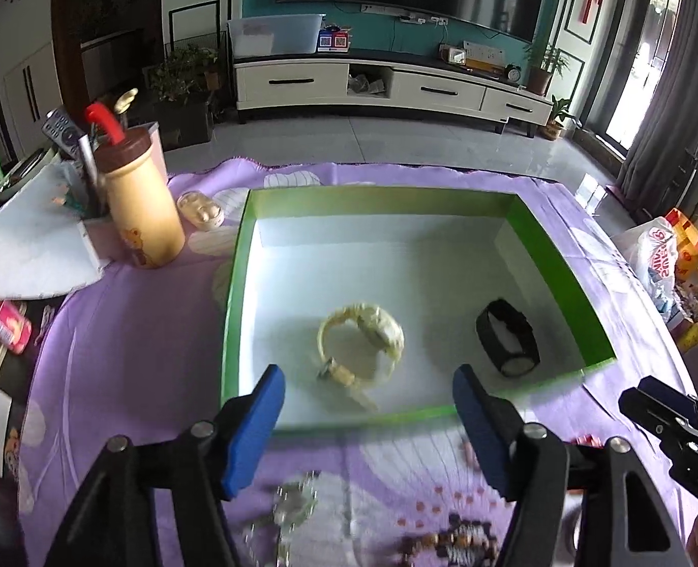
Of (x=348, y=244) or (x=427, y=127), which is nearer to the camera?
(x=348, y=244)

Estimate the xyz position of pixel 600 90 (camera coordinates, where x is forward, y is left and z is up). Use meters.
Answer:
(1.606, -2.098, 1.679)

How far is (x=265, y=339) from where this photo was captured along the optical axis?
24.7 cm

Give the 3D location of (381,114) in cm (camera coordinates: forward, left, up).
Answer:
(165.4, -17.7, 100.3)

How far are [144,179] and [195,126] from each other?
1.411m

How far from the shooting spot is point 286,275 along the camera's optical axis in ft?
0.959

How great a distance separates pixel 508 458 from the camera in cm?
6.2

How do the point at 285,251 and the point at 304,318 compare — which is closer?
the point at 304,318

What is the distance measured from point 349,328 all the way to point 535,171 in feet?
5.822

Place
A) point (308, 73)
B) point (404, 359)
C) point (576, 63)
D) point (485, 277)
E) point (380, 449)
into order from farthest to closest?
point (576, 63) → point (308, 73) → point (485, 277) → point (404, 359) → point (380, 449)

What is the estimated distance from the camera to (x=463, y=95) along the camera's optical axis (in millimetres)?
1531

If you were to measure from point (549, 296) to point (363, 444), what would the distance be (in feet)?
0.701

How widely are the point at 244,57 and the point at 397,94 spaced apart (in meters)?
0.869

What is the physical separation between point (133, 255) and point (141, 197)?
7.2 centimetres

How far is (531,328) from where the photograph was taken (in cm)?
24.3

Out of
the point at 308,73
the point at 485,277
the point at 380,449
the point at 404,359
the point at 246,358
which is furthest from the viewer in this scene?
the point at 308,73

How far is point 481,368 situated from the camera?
240 millimetres

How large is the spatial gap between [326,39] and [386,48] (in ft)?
1.492

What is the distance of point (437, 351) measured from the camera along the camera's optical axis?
0.250 meters

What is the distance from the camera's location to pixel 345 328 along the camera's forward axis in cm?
25.5

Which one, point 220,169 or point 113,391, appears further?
point 220,169

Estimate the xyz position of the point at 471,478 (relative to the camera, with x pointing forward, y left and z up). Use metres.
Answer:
(0.183, -0.088, -0.143)

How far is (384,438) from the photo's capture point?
0.669 feet
